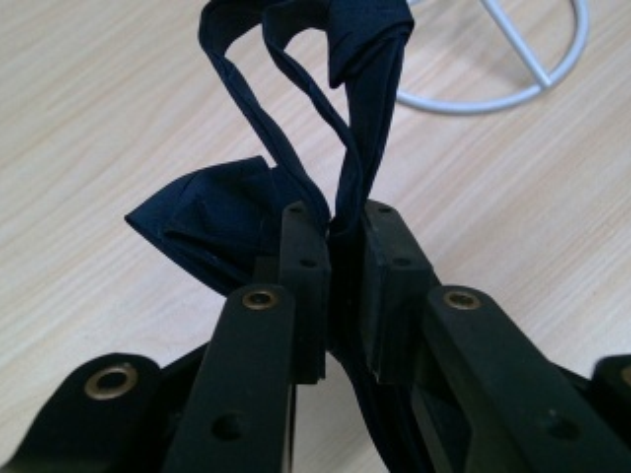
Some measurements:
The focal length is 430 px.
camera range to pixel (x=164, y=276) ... 22.0 centimetres
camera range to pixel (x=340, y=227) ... 10.5 centimetres
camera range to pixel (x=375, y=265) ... 8.5 centimetres
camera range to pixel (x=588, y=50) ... 23.6 centimetres
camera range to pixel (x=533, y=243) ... 20.2 centimetres
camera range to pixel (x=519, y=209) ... 20.9 centimetres
